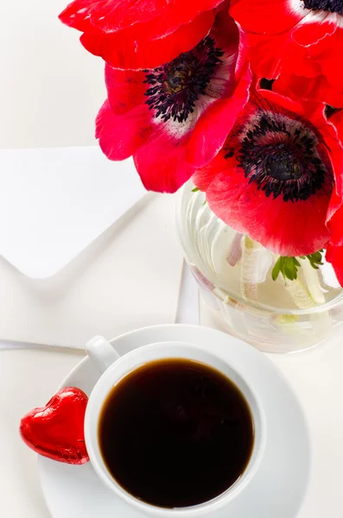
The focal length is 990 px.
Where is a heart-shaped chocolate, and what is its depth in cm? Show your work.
Position in the image: (58, 427)
Endpoints: (49, 457), (71, 387)
Span in the image = sqrt((71 - 49)^2 + (457 - 387)^2) = 73 px
Actual span: about 3.9 cm
Distance from the camera = focal length * actual span / span in the image = 990 * 3.9 / 73 = 52.9 cm
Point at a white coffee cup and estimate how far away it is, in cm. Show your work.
Position in the image: (128, 366)
Endpoints: (86, 345), (244, 487)
Span in the image = sqrt((244 - 86)^2 + (487 - 345)^2) = 212 px
Actual span: about 11.0 cm
Distance from the camera = focal length * actual span / span in the image = 990 * 11.0 / 212 = 51.4 cm
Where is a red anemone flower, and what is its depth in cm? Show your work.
Position in the image: (175, 108)
Endpoints: (110, 158), (238, 49)
Span in the image = sqrt((238 - 110)^2 + (158 - 49)^2) = 168 px
Actual span: about 6.9 cm
Distance from the camera = focal length * actual span / span in the image = 990 * 6.9 / 168 = 40.7 cm
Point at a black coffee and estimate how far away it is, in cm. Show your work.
Position in the image: (176, 433)
Endpoints: (98, 428), (252, 437)
Span in the image = sqrt((252 - 98)^2 + (437 - 428)^2) = 154 px
Actual span: about 8.2 cm
Distance from the camera = focal length * actual span / span in the image = 990 * 8.2 / 154 = 52.7 cm
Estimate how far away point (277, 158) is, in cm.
42.3
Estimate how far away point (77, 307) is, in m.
0.583
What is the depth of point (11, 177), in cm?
62.7
